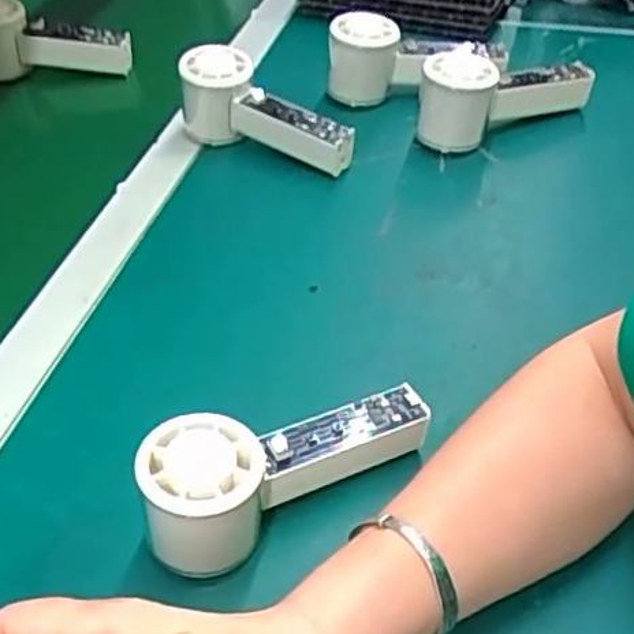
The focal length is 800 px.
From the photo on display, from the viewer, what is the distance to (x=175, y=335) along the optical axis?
503mm

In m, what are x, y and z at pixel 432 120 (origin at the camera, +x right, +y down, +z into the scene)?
(0.090, -0.153, 0.644)

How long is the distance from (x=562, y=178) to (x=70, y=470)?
0.43 m

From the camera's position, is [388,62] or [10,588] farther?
[388,62]

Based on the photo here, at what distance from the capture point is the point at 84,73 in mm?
781

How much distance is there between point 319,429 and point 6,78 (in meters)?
0.57

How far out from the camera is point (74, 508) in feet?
1.35

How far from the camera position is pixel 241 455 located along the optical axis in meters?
0.36

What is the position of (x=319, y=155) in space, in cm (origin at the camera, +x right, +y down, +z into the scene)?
(0.1, -12.3, 62.5)

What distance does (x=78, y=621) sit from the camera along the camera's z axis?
272mm

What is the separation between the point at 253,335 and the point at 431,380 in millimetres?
117

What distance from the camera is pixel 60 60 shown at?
775mm

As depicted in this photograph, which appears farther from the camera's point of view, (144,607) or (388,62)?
(388,62)

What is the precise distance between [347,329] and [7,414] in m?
0.21

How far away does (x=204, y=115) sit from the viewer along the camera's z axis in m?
0.65

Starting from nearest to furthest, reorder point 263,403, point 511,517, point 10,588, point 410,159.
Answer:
point 511,517
point 10,588
point 263,403
point 410,159

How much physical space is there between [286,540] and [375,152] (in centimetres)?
35.9

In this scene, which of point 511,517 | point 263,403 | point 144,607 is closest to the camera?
point 144,607

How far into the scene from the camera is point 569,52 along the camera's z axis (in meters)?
0.79

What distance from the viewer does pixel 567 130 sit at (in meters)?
0.68

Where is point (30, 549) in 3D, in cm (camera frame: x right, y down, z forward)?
(-14.4, 11.7, 39.6)

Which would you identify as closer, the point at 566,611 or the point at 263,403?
the point at 566,611

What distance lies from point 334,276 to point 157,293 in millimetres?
118
